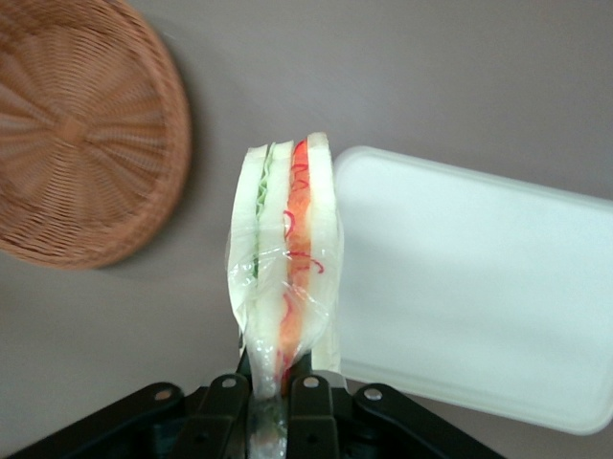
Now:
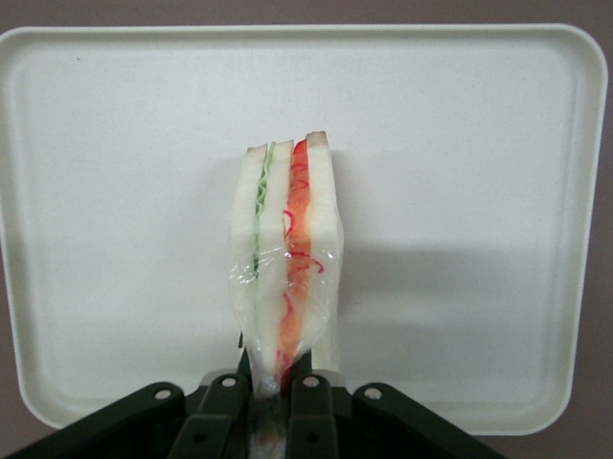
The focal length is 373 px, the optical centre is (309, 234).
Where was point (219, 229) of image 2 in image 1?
[436, 278]
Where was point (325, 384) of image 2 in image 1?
on the gripper
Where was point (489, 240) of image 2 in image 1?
[590, 321]
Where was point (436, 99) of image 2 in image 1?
[584, 238]
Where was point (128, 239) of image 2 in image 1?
[381, 271]
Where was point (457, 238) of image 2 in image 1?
[571, 316]
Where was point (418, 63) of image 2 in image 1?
[580, 216]
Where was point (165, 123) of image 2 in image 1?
[425, 213]
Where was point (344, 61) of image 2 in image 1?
[538, 205]
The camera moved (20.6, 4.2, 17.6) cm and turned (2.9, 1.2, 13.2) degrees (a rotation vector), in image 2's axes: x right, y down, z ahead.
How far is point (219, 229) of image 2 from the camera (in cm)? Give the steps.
In image 1: (436, 278)
Lens distortion: small
Corrected for the turn = (436, 278) rotated by (-2.9, -1.2, -13.2) degrees = (437, 267)
Disparity in x = 437 - 219 = 218 px
Pixels from centre = 437 - 309 = 128 px
Depth = (focal length * move right - pixels from centre * move ahead) / disparity = (373 * 20.6 - 128 * 17.6) / 218 = (7683.8 - 2252.8) / 218 = 5431 / 218 = 24.9 cm
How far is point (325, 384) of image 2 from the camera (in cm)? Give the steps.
In image 1: it moves with the camera, so can't triangulate
Estimated depth ≈ 11.6 cm
